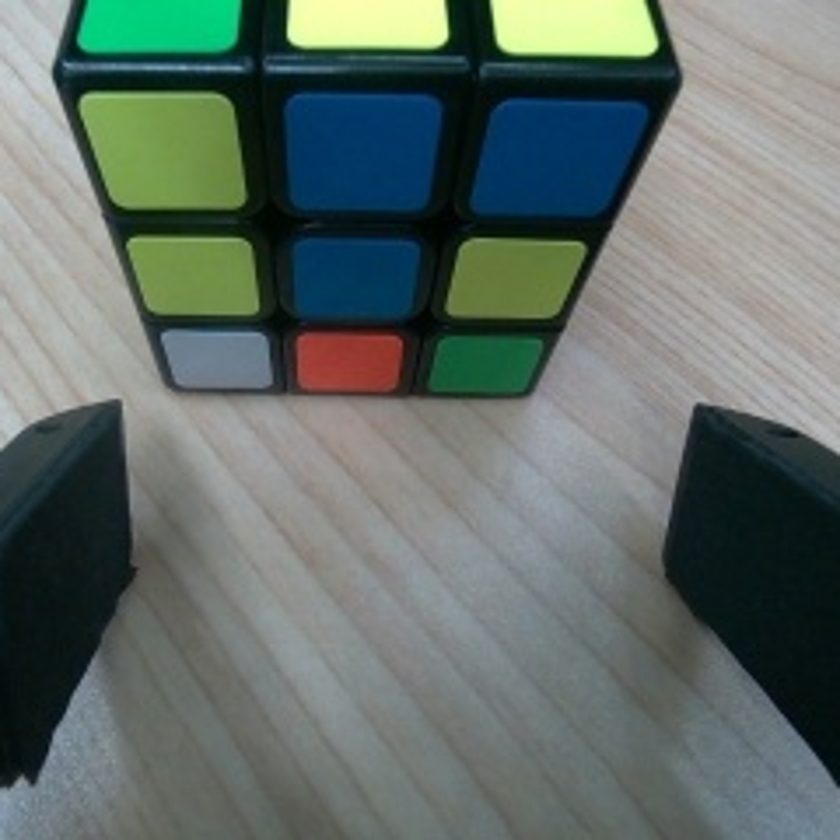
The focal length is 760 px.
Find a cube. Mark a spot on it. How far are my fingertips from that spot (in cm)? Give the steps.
Where the fingertips would meet: pixel (383, 477), depth: about 11.2 cm
Cube: pixel (365, 194), depth: about 6.9 cm
Ahead = object depth - fingertip depth = 6.9 - 11.2 = -4.3 cm
Right of the fingertips: about -0.5 cm
Down from the fingertips: about -2.9 cm
Total distance = sqrt(ahead^2 + right^2 + down^2) = sqrt((-4.3)^2 + (-0.5)^2 + (-2.9)^2) = 5.2 cm
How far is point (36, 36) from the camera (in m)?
0.155
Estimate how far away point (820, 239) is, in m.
0.129
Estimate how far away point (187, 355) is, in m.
0.092
